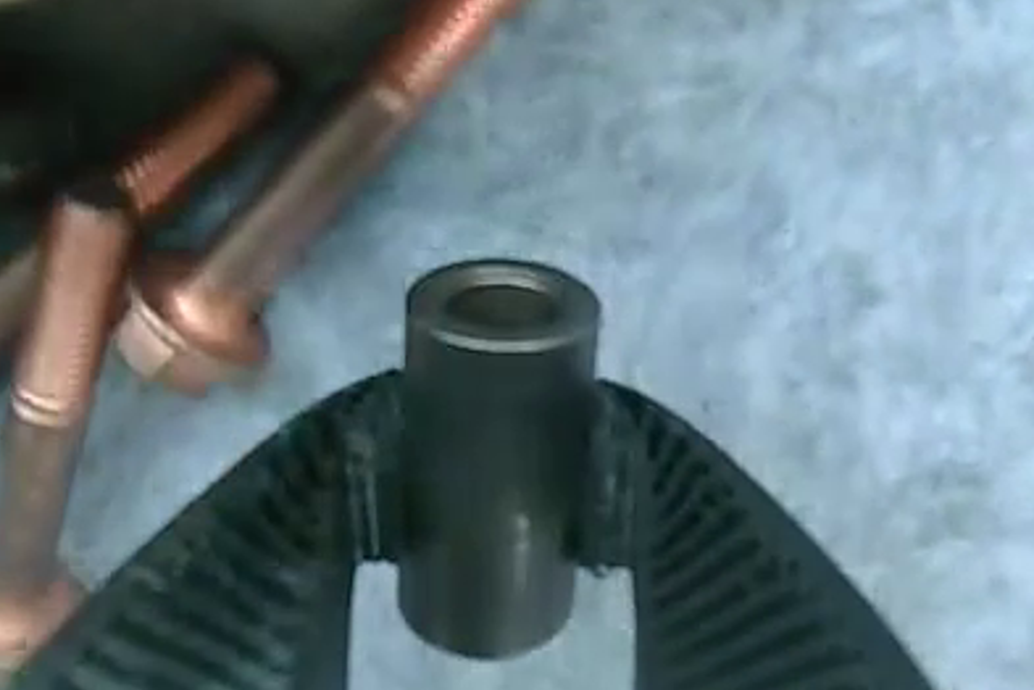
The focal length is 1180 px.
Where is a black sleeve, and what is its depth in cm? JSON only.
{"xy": [493, 454], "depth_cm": 11.1}
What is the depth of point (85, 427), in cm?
15.2
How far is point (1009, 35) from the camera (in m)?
0.14
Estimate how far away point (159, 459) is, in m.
0.16
